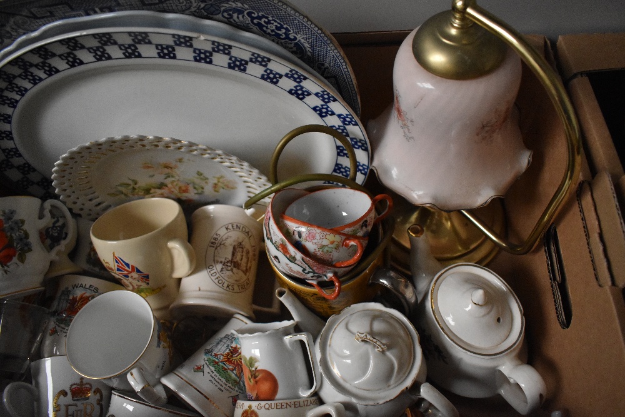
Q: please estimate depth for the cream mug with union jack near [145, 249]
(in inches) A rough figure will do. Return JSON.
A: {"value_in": 20}
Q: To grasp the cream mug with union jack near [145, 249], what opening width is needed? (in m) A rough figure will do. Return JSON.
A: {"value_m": 0.10}
